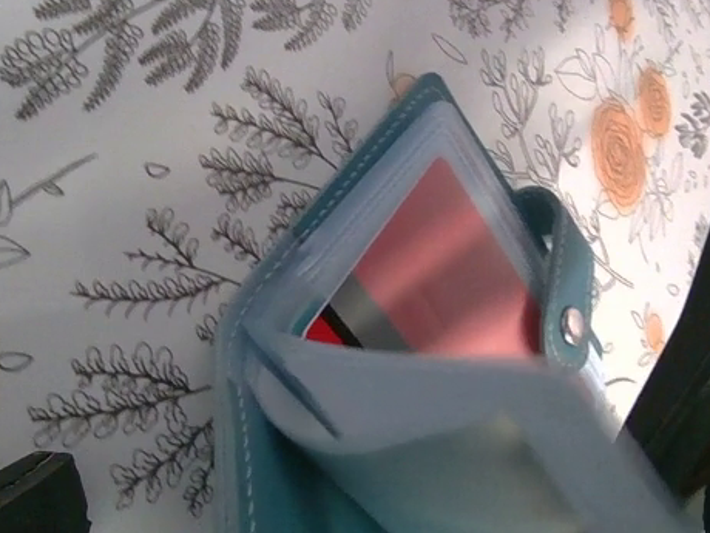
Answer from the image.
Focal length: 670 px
Measured from the camera, the point at (607,166) is 223 mm away.
From the lens, the point at (161,393) is about 113 mm away.
Of the point at (491,158) and the point at (247,249), the shallower in depth is the point at (247,249).
Depth comparison of the point at (348,362) and the point at (514,337): the farther is the point at (514,337).
Going straight from the point at (161,393) to the point at (607,166) covers 171 mm.
